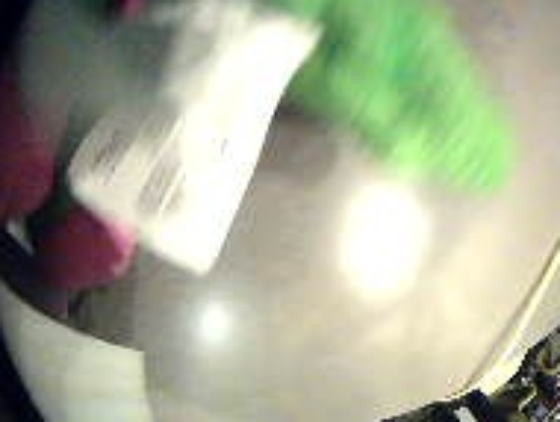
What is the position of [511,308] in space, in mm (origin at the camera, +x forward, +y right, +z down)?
(96, 163, 82)

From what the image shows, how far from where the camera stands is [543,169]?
7.0cm

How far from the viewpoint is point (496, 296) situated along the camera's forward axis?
0.297 feet

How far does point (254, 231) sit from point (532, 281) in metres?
0.205

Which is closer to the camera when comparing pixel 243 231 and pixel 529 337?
pixel 243 231

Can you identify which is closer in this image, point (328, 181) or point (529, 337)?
point (328, 181)

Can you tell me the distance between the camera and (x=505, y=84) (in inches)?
2.35

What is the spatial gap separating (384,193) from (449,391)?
0.181 m

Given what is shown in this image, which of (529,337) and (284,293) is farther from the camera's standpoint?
(529,337)

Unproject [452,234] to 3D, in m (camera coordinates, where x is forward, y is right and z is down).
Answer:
(0.078, 0.075, 0.012)

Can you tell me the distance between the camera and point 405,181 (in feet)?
0.237

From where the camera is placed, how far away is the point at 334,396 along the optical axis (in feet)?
0.320

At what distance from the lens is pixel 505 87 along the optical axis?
0.197 ft

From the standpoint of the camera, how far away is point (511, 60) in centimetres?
5.6

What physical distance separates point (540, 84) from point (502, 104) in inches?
2.18

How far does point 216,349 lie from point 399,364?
9.2cm

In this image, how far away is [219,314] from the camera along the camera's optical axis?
82 millimetres

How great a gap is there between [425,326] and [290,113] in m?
0.117

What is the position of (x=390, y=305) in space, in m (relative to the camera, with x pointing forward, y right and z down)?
(0.085, 0.045, 0.043)

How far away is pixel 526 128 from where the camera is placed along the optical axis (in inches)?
2.53

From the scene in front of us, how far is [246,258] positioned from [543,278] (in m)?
0.221
